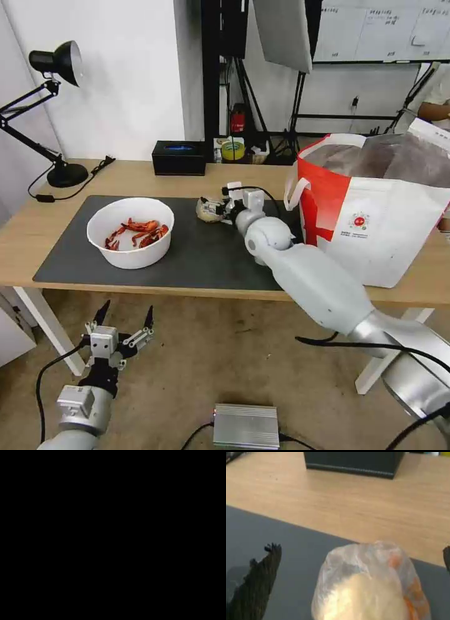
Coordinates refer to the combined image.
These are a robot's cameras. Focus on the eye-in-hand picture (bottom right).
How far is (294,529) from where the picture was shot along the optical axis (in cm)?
31.0

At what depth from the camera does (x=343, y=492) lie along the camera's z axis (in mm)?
373

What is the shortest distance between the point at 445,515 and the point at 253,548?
0.934 feet

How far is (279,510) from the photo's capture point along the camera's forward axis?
36.0 cm

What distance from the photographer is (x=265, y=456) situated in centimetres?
56.0

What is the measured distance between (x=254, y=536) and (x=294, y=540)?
0.071m

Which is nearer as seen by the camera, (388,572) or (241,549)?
(388,572)

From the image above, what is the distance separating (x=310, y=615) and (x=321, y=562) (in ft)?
0.205

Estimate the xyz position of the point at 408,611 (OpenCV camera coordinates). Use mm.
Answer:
(53, 42, 142)

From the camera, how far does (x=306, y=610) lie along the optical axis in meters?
0.210

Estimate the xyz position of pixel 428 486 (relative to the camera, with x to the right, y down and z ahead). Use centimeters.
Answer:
(16.1, -6.6, 34.6)

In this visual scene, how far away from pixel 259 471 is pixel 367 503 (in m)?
0.300

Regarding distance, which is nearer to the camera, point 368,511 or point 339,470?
point 368,511

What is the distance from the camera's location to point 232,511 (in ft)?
1.230

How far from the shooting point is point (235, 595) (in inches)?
3.23

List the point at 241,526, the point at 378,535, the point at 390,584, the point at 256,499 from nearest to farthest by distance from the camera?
the point at 390,584, the point at 378,535, the point at 241,526, the point at 256,499

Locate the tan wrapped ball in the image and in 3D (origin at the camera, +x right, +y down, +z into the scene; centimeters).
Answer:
[372, 616], at (2.4, 4.2, 13.3)

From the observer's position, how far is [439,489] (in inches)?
13.19
